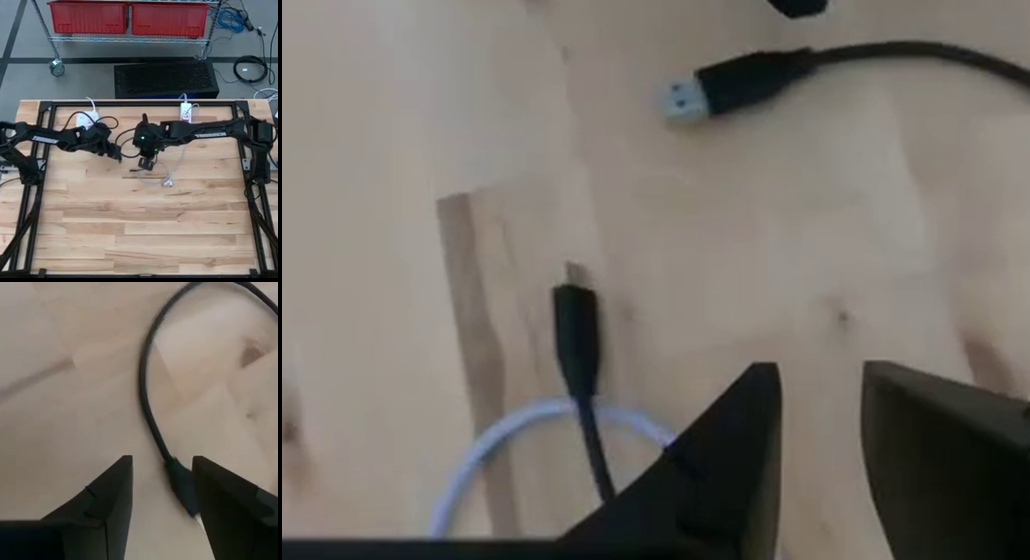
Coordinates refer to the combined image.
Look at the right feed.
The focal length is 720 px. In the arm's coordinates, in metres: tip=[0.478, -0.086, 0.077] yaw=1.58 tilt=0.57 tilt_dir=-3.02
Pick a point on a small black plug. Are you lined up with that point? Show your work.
Small black plug: pixel (577, 326)
Spot straight below the gripper: (811, 402)
Offset right in the picture ~ -0.062 m
Offset up in the picture ~ 0.020 m
Picture right, in the arm's axes = (cos(yaw), sin(yaw)) = (cos(1.58), sin(1.58)) = (-0.009, 1.000)
Picture up, in the arm's axes = (-sin(yaw), cos(yaw)) = (-1.000, -0.009)
Move = offset right * picture right + offset up * picture up = -0.062 * (-0.009, 1.000) + 0.020 * (-1.000, -0.009) = (-0.019, -0.062) m
New position = tip + move = (0.478, -0.086) + (-0.019, -0.062) = (0.459, -0.148) m
Distance to move = sqrt((-0.019)**2 + (-0.062)**2) = 0.065 m
Lined up (within 0.02 m)? 0.065 >= 0.02, so no
